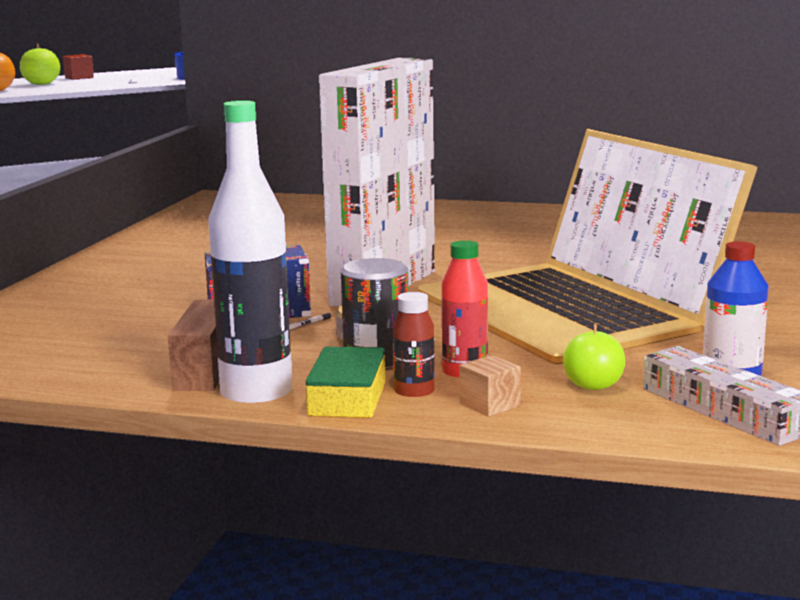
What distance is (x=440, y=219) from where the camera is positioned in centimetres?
197.7

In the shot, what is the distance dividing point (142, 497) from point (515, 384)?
108.2 centimetres

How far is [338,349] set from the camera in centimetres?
126.2

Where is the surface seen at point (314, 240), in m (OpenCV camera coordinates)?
(-0.133, -0.093, 1.860)

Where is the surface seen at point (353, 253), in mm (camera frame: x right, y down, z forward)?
(-58, -58, 1496)

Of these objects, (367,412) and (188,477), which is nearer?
(367,412)

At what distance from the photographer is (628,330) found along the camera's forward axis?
1383 millimetres

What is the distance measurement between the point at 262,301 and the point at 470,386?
0.738 ft

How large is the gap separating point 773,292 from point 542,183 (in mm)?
597

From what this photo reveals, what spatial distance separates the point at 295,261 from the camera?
1.471m

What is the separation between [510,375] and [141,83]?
139.1cm

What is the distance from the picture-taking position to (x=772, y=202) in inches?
77.61

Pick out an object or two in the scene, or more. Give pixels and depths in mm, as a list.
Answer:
- laptop (623,249): 1536 mm
- bottle (249,271): 1186 mm

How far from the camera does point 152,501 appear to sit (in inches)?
83.33

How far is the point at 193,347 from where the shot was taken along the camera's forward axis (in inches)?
49.06

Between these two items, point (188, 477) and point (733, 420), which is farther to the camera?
point (188, 477)

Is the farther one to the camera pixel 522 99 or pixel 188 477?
pixel 188 477

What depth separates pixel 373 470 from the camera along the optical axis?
7.610ft
